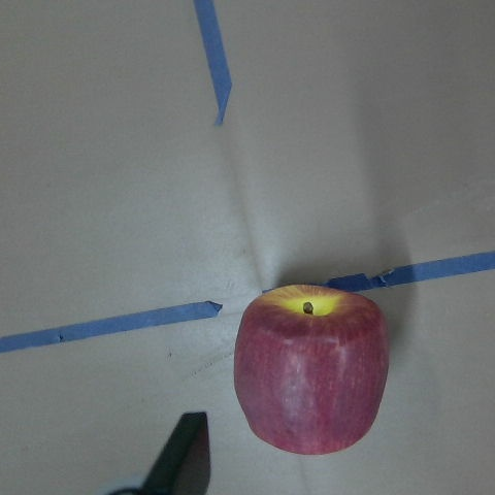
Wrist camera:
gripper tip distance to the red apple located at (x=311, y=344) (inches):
2
